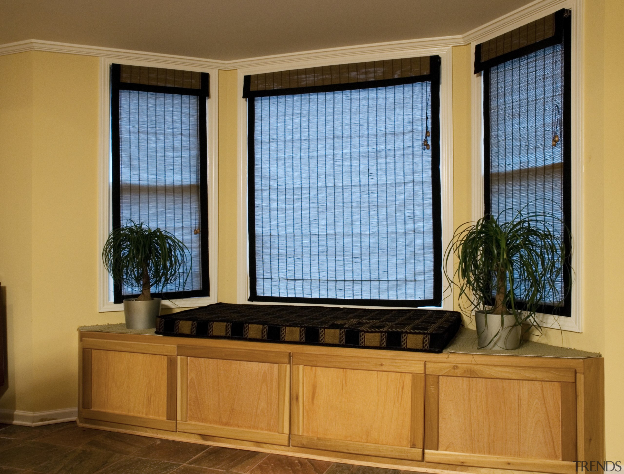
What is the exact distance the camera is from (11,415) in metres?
3.31

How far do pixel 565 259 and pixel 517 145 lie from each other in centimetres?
74

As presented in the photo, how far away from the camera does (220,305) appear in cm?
361

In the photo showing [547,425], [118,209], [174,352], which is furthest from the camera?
[118,209]

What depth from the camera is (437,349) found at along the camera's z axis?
2.52m

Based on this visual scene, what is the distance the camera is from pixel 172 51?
355cm

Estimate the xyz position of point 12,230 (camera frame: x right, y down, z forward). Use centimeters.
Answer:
(-201, -4, 336)

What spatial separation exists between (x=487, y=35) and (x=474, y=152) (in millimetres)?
722

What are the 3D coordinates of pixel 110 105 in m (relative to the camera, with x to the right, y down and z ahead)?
(-1.42, -0.93, 3.53)

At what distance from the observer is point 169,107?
12.0 ft

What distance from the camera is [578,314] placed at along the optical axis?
2557mm

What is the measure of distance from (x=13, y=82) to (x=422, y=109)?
2.76m

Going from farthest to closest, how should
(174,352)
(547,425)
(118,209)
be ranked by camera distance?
(118,209), (174,352), (547,425)

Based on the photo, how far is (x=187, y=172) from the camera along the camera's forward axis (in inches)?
146

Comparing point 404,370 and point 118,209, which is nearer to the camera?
point 404,370

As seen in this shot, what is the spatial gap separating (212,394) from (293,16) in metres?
2.31

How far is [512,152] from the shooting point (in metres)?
2.98

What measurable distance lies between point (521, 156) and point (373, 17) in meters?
1.22

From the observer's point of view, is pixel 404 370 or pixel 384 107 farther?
pixel 384 107

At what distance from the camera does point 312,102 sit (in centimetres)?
361

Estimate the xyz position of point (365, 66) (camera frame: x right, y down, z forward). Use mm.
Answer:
(373, -1184, 3471)

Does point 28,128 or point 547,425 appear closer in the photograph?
point 547,425

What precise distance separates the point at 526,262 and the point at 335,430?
4.35 feet
